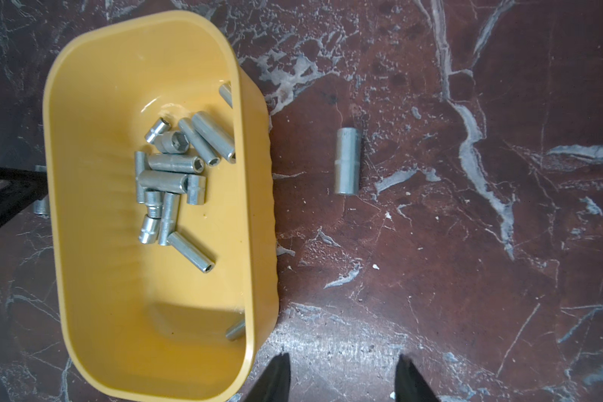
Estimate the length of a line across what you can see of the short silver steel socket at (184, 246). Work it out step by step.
Physical span ~ 5.1 cm
Endpoints: (169, 234), (211, 269)
Apparent span = sqrt((211 - 169)**2 + (269 - 234)**2) = 55 px
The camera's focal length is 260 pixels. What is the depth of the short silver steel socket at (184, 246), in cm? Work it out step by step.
Distance = focal length * physical span / apparent span = 260 * 5.1 / 55 = 24.1 cm
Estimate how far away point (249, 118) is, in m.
0.17
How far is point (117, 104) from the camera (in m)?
0.22
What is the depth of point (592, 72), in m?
0.17
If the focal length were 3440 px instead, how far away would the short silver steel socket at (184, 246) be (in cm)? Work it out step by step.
Distance = focal length * physical span / apparent span = 3440 * 5.1 / 55 = 319.0 cm
